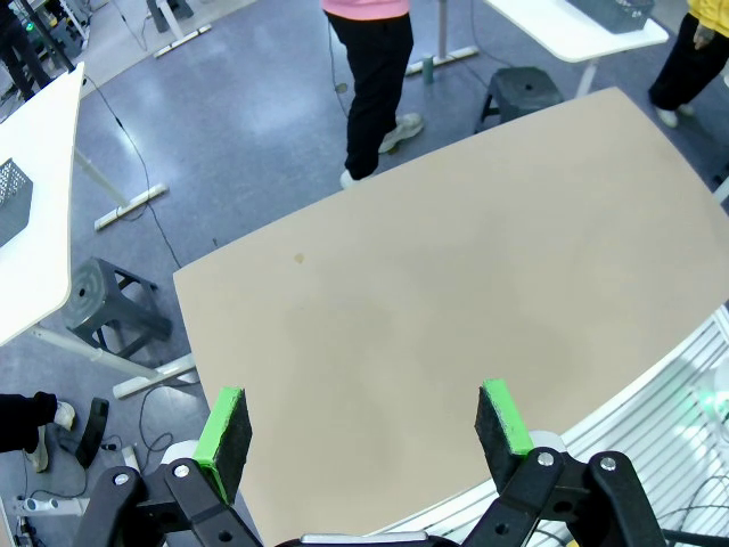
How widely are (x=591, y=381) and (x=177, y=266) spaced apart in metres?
1.79

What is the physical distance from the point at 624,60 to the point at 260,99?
2.41m

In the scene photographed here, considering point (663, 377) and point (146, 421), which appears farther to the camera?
point (146, 421)

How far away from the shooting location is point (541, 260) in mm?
719

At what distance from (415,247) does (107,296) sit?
123.4cm

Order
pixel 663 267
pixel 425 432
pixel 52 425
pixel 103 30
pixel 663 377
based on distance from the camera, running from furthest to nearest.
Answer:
1. pixel 103 30
2. pixel 52 425
3. pixel 663 377
4. pixel 663 267
5. pixel 425 432

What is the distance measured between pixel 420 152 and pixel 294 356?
1.50 meters

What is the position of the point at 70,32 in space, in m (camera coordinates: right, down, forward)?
(-3.120, -2.643, 2.990)

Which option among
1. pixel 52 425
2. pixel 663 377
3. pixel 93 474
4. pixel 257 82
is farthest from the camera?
pixel 257 82

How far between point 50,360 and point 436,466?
2107mm

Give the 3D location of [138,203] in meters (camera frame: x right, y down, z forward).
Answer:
(-1.228, -0.424, 1.999)

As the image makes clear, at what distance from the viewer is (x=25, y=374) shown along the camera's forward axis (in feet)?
5.61

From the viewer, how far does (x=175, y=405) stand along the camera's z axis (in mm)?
1590

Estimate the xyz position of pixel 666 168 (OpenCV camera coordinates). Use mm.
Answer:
(722, -269, 770)

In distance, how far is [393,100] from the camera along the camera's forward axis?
1404 mm

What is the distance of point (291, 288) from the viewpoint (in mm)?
753

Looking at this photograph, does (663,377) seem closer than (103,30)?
Yes

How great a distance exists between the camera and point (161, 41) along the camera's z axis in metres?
2.77

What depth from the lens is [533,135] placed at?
835 mm

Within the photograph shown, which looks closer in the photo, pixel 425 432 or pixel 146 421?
pixel 425 432

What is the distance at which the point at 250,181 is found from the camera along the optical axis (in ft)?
6.51

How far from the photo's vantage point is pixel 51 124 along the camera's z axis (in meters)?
1.12

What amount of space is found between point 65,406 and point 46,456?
325 mm
